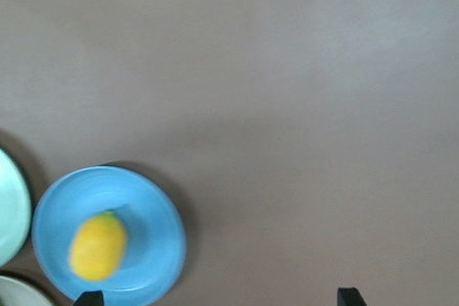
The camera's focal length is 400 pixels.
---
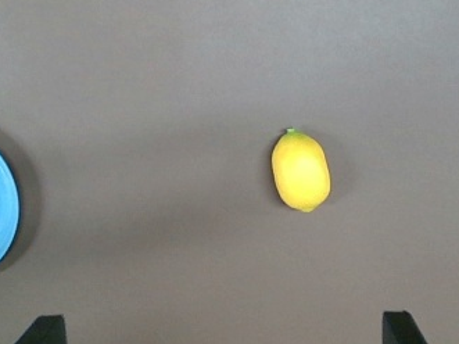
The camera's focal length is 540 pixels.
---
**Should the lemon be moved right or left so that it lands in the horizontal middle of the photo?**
Left.

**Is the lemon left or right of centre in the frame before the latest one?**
Left.

